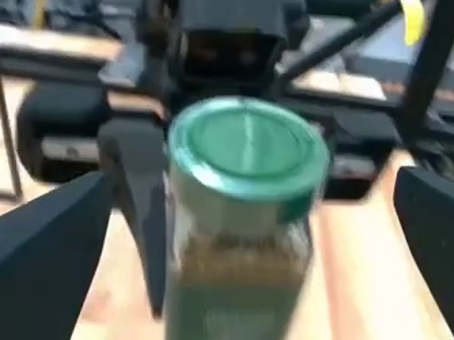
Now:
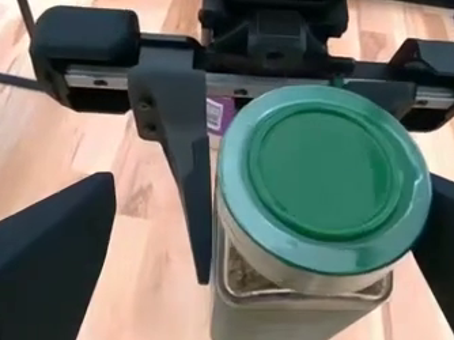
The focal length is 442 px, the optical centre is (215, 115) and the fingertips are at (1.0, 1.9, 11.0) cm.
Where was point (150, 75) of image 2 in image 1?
[117, 131]
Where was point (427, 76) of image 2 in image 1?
[346, 146]
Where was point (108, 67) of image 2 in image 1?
[80, 137]
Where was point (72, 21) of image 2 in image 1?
[54, 92]
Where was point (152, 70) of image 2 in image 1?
[119, 127]
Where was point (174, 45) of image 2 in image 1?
[139, 116]
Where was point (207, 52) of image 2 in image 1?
[165, 121]
